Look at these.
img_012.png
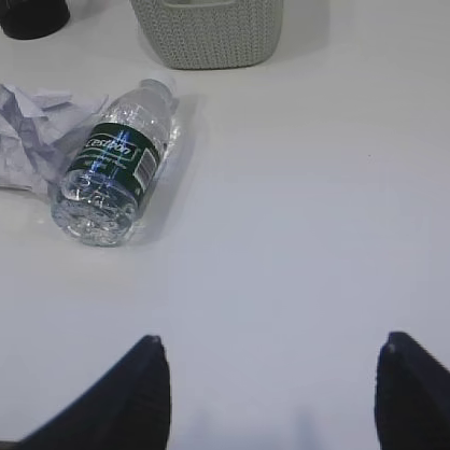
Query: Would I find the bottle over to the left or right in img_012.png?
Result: left
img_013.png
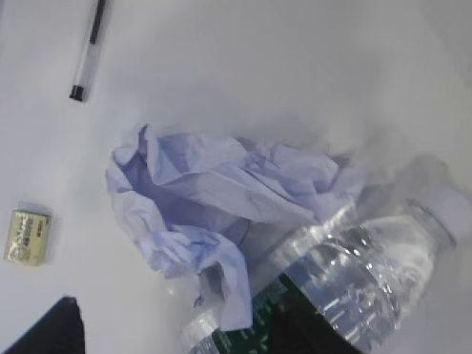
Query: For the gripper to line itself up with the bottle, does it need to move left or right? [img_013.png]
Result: right
